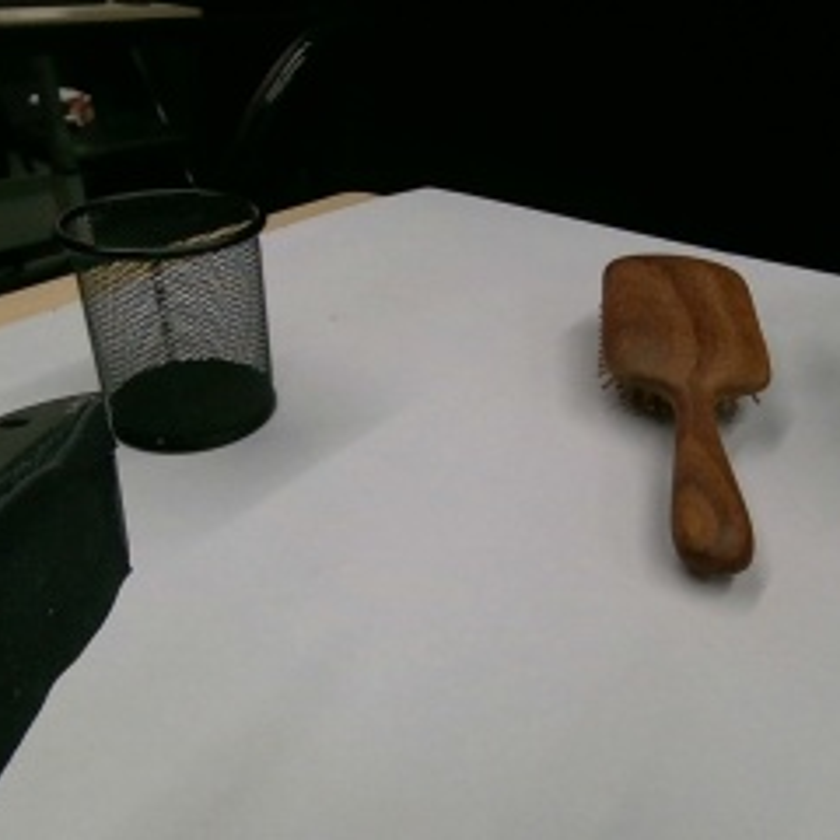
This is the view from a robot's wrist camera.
What is the maximum extent of the cup @ column 169, row 320? Round it.

13 cm

Measured side to side, is the cup @ column 169, row 320 larger than 20 cm? (yes/no)

No

What's the range from the camera to the cup @ column 169, row 320? Round it.

32 cm

The brush @ column 687, row 379 — depth? Round it.

36 cm

